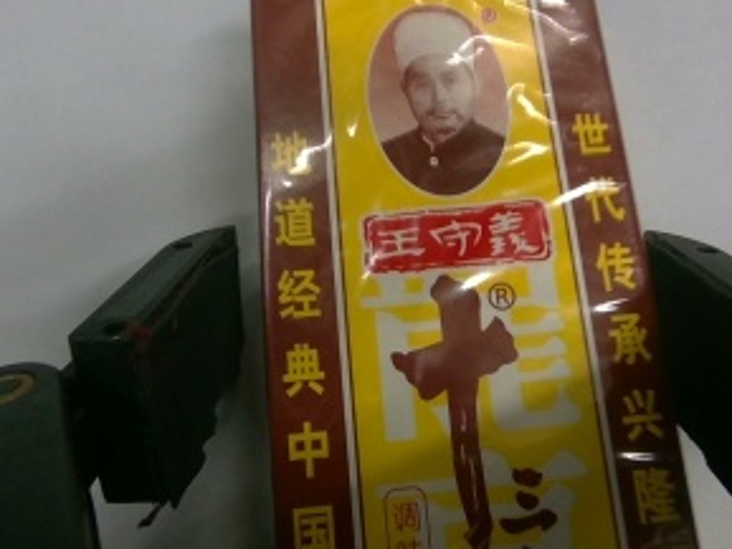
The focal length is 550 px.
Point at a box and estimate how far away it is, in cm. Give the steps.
Position in the image: (457, 256)
Edges: (264, 265), (641, 246)
Size in pixels = √((641 - 264)² + (265 - 246)²) = 377 px
Physical size ≈ 5.5 cm
Distance from the camera = focal length · physical size / size in pixels = 550 · 5.5 / 377 = 8.0 cm
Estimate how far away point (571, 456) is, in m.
0.079
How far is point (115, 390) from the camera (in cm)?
6.1
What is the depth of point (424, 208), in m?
0.086
